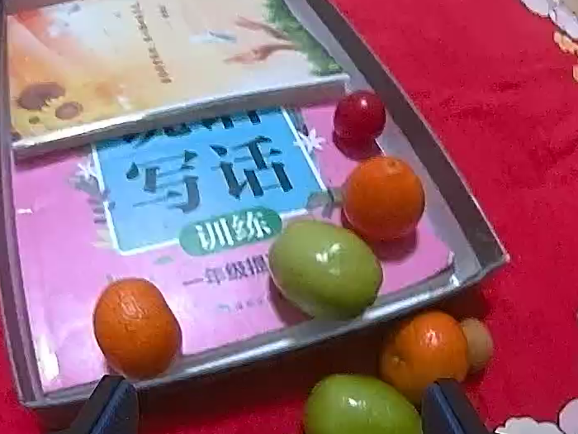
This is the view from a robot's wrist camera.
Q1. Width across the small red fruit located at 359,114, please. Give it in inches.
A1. I'd estimate 1.2 inches.

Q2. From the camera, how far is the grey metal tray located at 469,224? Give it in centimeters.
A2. I'd estimate 25.2 centimeters.

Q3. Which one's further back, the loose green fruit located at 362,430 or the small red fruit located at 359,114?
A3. My answer is the small red fruit.

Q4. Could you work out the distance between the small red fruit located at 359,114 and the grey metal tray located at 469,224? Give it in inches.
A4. ~3.4 inches

